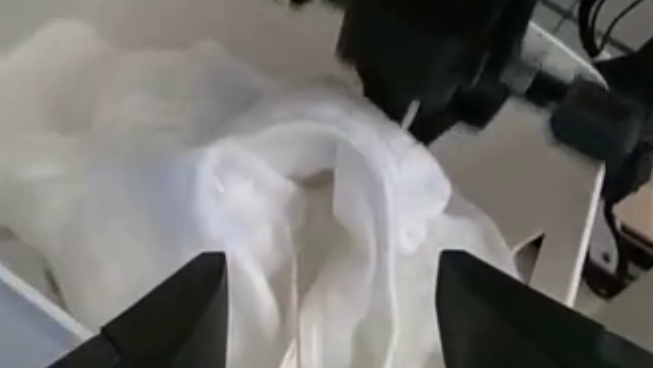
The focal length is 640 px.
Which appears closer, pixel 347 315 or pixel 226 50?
pixel 347 315

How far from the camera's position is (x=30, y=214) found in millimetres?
285

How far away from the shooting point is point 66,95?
0.447 metres

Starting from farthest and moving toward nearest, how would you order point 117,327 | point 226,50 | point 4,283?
1. point 226,50
2. point 4,283
3. point 117,327

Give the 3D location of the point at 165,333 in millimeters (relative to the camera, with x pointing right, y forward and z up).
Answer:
(-19, 73, -17)

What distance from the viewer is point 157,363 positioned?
2.62 inches

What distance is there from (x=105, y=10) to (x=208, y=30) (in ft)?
0.297

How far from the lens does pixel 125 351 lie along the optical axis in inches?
2.71

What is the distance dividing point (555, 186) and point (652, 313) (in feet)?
0.491

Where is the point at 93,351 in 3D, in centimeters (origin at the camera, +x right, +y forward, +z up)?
(-2.5, 6.8, -1.8)

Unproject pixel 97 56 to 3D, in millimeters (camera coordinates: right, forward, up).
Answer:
(-178, 483, 99)

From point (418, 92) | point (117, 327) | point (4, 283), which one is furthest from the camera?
point (418, 92)

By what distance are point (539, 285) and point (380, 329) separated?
99 mm

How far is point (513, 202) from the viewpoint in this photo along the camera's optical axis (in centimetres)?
37.9

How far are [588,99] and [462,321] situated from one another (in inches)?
8.39

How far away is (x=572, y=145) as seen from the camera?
28.1cm

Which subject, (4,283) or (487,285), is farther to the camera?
(4,283)

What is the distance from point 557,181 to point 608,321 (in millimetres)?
193

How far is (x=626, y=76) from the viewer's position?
20.10 inches

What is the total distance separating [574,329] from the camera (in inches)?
3.08

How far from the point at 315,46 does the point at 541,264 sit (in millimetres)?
210

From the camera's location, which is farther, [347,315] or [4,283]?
[347,315]

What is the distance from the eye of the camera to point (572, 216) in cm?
32.4
